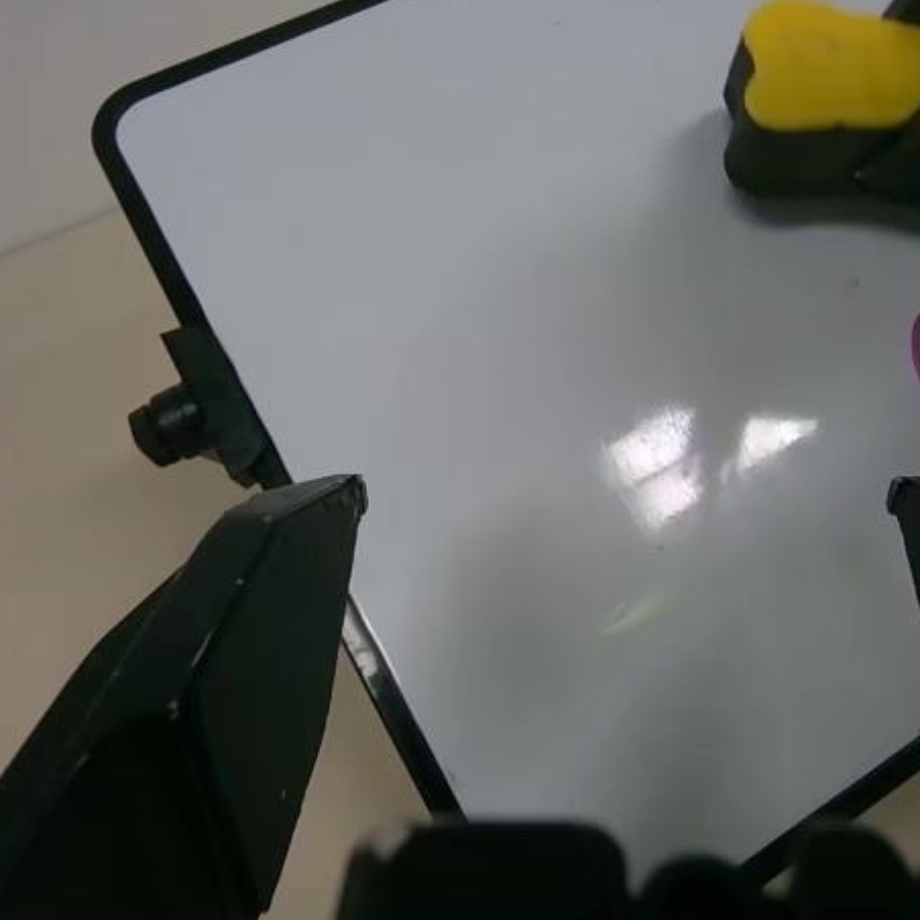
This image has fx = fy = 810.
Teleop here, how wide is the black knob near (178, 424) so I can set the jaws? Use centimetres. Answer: approx. 1.3cm
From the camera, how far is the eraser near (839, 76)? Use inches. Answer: approx. 5.9in
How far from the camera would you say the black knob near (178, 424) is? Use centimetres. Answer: approx. 14.9cm
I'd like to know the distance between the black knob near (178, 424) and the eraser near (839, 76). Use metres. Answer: approx. 0.140m
